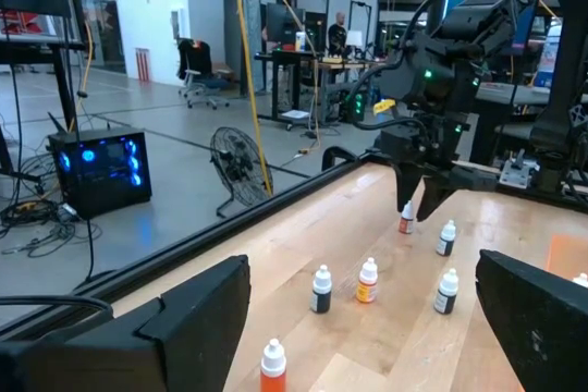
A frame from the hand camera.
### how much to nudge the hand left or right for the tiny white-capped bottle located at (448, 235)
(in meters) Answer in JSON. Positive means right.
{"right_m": 0.144}

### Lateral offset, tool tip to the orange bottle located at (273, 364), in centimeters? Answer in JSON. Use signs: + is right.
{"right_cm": -5.0}

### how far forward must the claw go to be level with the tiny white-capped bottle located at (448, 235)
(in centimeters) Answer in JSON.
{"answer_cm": 32.0}

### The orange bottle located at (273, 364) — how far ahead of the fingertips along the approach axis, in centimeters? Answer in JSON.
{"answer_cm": 10.0}

